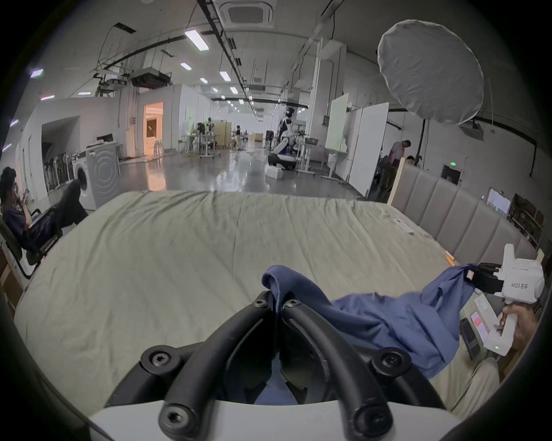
Measure the straight-line distance from the surface at (174,111) to the surface at (157,213). Give it in m. Format: JSON
Answer: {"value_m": 6.84}
Would you say the surface at (174,111) or the surface at (382,272) is farther from the camera? Format: JSON
Answer: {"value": "surface at (174,111)"}
between the surface at (157,213) and the surface at (210,108) which is further from camera
Format: JSON
Answer: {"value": "surface at (210,108)"}
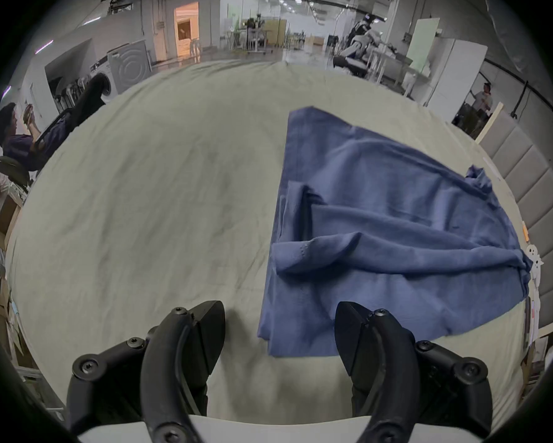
Measure the straight-line distance from the surface at (151,143) to the surface at (389,282). Give it in m. Format: JSON
Answer: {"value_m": 0.34}
Would you say the surface at (248,195) or the surface at (151,143) is farther from the camera? Format: JSON
Answer: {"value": "surface at (151,143)"}
between the surface at (315,275) and the surface at (332,369) which is further from camera
Format: JSON
Answer: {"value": "surface at (315,275)"}
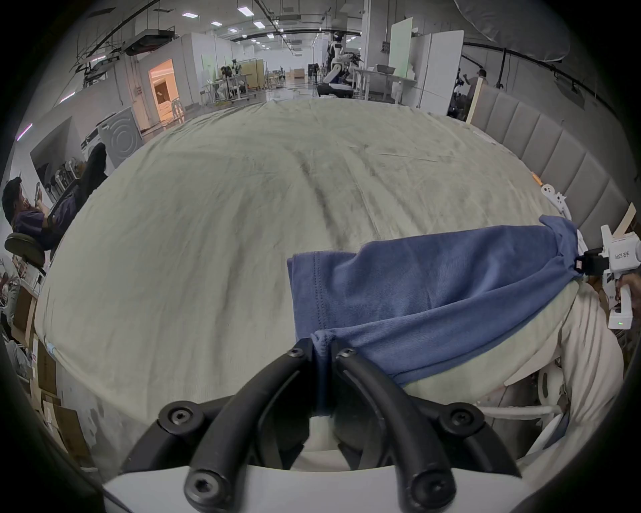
Measure the straight-line distance from the surface at (389,145) to the surface at (461,280). Give it in m. Format: JSON
Answer: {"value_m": 0.33}
Would you say the surface at (247,331) or the surface at (210,221) is farther from the camera? Format: JSON
Answer: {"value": "surface at (210,221)"}
between the surface at (461,280) and the surface at (389,145) which is further from camera
Format: JSON
Answer: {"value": "surface at (389,145)"}
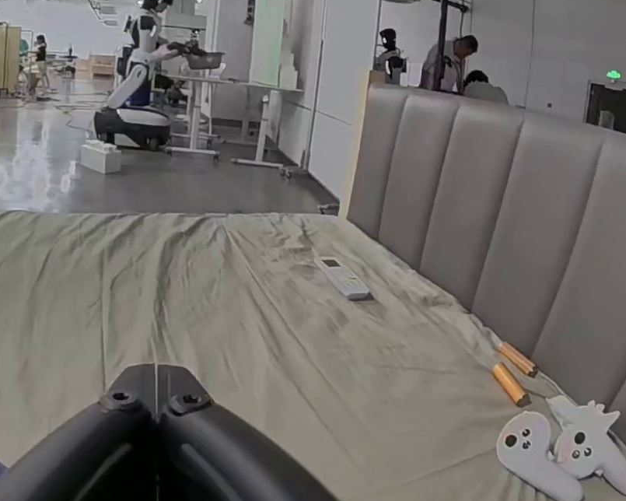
Measure the straight-line distance from the surface at (393,160) to the surface at (36,182). Give it in m. Format: JSON
Answer: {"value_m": 2.52}
Would you say the surface at (36,182) or the surface at (407,201) is farther from the camera? Format: JSON
Answer: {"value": "surface at (36,182)"}
between the surface at (47,104) and the surface at (393,160) which is further from camera
Format: JSON
Answer: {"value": "surface at (47,104)"}
